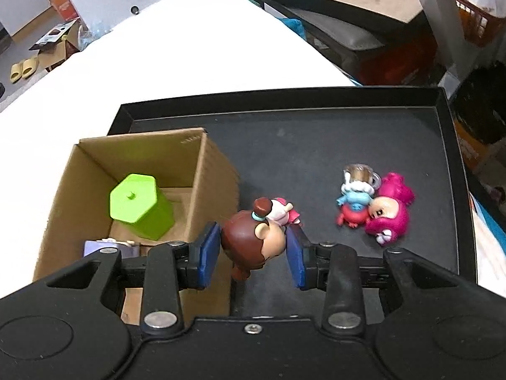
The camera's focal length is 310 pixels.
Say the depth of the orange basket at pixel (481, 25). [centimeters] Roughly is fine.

~35 cm

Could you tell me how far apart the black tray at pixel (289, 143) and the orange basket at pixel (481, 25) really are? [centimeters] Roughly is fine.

~36 cm

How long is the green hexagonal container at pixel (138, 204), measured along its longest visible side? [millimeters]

~65 mm

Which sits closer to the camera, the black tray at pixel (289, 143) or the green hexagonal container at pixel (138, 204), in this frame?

the green hexagonal container

